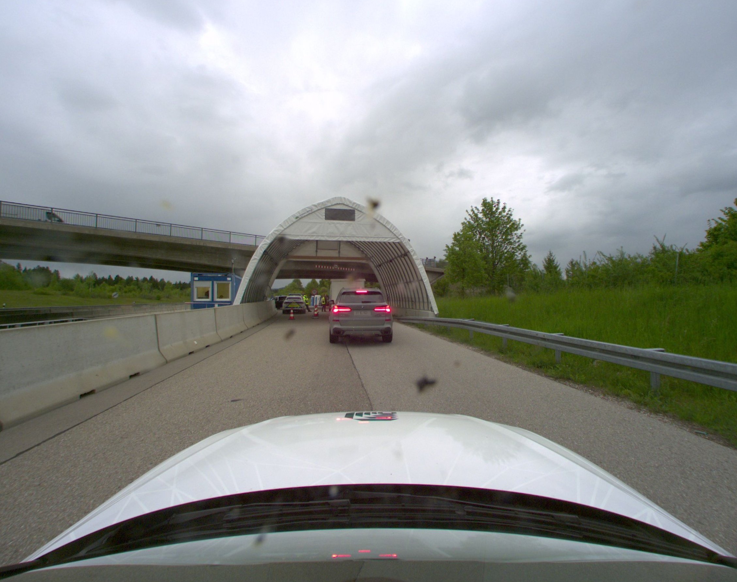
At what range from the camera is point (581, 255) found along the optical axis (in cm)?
1776

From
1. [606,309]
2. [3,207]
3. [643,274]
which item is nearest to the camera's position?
[606,309]

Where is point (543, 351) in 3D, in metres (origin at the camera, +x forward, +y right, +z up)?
(8.00, 4.40, -1.49)

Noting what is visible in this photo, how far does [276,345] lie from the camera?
31.8 feet

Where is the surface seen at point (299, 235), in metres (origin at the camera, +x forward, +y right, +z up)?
(16.42, -3.58, 2.83)

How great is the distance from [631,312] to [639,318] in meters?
0.25

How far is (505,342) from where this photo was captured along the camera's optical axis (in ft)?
28.5

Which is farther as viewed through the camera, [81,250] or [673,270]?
[81,250]

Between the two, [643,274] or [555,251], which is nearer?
[643,274]

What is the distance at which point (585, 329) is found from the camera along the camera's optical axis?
25.2 ft

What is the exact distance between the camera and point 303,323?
54.7 ft

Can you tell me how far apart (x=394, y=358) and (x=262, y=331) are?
7.74m

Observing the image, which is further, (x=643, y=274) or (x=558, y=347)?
(x=643, y=274)

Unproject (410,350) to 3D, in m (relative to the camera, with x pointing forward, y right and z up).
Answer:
(8.60, 1.14, -1.59)

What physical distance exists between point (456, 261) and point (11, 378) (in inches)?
1049

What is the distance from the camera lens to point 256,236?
32.3 metres

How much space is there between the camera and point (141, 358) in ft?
21.3

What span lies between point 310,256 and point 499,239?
1949cm

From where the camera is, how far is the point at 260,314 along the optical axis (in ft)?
60.5

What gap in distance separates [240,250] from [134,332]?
87.0 feet

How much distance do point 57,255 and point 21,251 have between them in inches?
89.7

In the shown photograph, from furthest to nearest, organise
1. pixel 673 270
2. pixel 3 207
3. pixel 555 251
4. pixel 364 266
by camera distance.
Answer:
pixel 555 251
pixel 364 266
pixel 3 207
pixel 673 270

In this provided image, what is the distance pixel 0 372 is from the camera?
12.7 feet
